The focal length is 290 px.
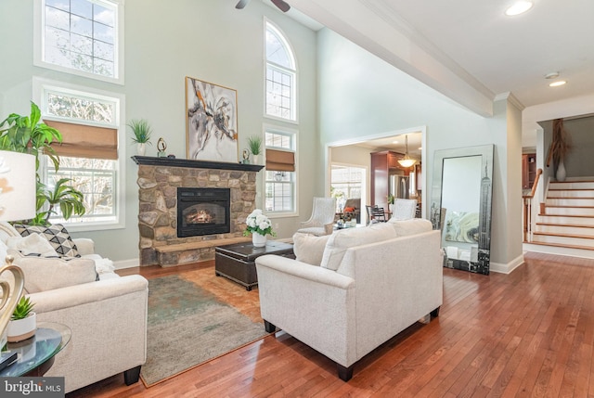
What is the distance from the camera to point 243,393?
1.70 metres

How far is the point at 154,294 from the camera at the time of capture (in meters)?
3.31

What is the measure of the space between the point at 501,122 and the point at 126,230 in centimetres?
602

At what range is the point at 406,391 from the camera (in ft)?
5.63

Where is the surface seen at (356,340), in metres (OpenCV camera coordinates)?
(0.38, 0.89, 1.83)

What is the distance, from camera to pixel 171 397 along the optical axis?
1668 millimetres

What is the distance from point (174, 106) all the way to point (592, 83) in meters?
6.28

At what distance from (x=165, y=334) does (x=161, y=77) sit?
4.29 metres

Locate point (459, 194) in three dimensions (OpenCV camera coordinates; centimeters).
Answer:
(265, -8, 473)

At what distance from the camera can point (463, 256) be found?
14.9ft

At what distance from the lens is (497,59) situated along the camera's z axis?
3.22 metres

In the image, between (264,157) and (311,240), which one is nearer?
(311,240)

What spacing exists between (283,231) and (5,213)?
571 centimetres

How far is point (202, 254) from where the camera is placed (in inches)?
198

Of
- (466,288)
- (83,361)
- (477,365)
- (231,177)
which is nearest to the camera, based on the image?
(83,361)

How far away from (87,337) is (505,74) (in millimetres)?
4836

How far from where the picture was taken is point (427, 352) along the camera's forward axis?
2148mm

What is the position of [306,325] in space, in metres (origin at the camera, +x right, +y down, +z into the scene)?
(0.07, 0.88, 2.02)

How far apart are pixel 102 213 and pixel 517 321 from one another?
546 cm

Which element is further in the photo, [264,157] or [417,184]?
[417,184]

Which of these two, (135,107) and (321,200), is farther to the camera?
(321,200)

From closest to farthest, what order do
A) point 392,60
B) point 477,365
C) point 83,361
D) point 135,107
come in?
point 83,361 < point 477,365 < point 392,60 < point 135,107

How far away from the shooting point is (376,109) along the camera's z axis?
235 inches
